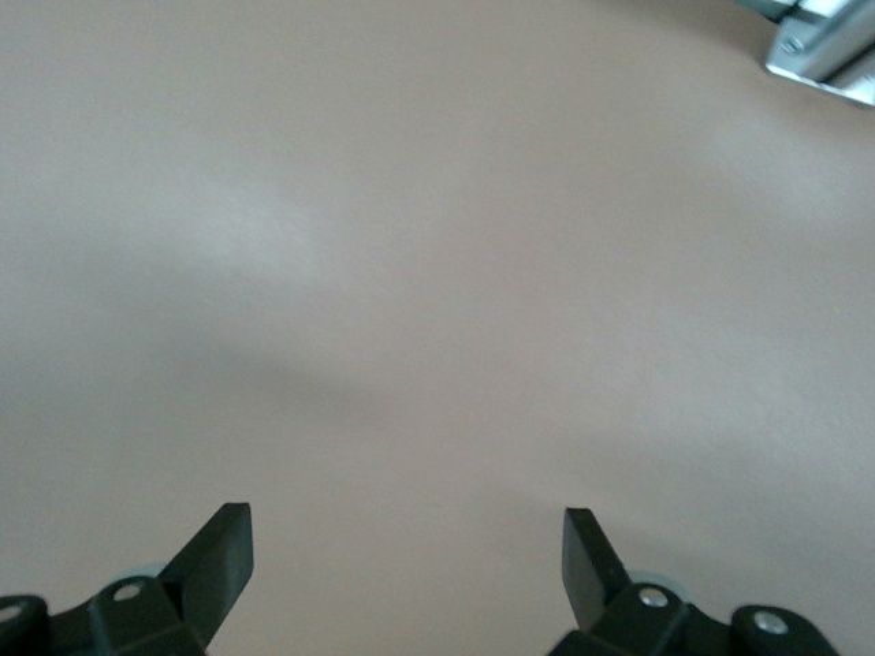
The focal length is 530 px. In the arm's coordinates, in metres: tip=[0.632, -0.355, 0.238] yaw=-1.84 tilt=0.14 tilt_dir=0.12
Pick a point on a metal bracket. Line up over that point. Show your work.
Metal bracket: at (820, 56)
Going straight down, the gripper lands at: (445, 427)
Gap right in the image ≈ 0.269 m
Gap up in the image ≈ 0.261 m
Image right, in the arm's axes = (cos(yaw), sin(yaw)) = (cos(-1.84), sin(-1.84)) = (-0.266, -0.964)
Image up, in the arm's axes = (-sin(yaw), cos(yaw)) = (0.964, -0.266)
Move = gap right × image right + gap up × image up = 0.269 × (-0.266, -0.964) + 0.261 × (0.964, -0.266) = (0.180, -0.329) m
Goal = tip + move = (0.632, -0.355) + (0.180, -0.329) = (0.812, -0.684) m
Length of the move = √(0.180² + (-0.329)²) = 0.375 m
Lined up already (within 0.02 m)? 0.375 ≥ 0.02, so no
